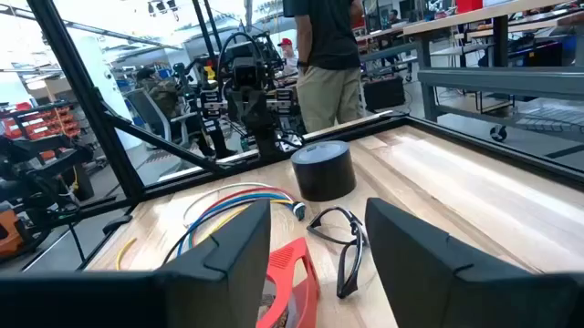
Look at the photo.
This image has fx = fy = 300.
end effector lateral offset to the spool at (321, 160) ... 3.8 centimetres right
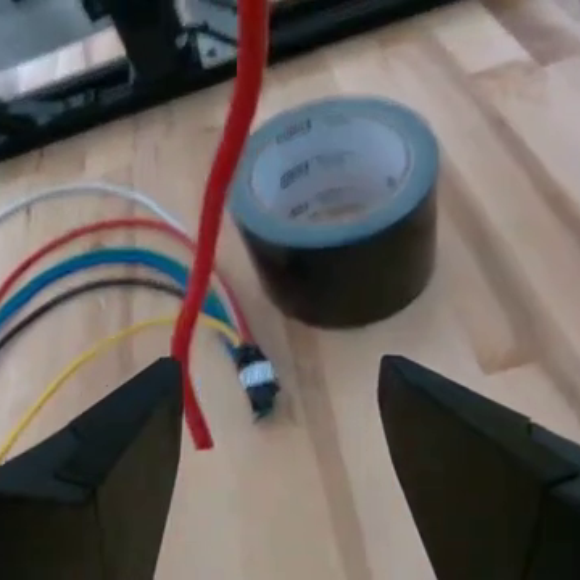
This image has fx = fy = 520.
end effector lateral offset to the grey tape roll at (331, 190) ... 4.6 centimetres right
